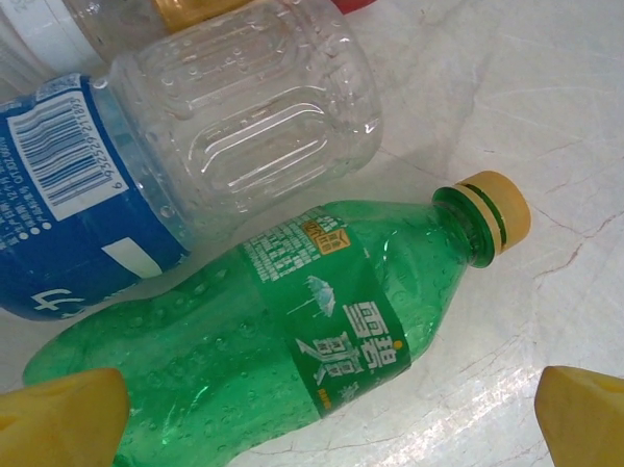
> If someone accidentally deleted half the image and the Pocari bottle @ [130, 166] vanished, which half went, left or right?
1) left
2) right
1) left
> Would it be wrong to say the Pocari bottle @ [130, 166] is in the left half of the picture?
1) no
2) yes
1) no
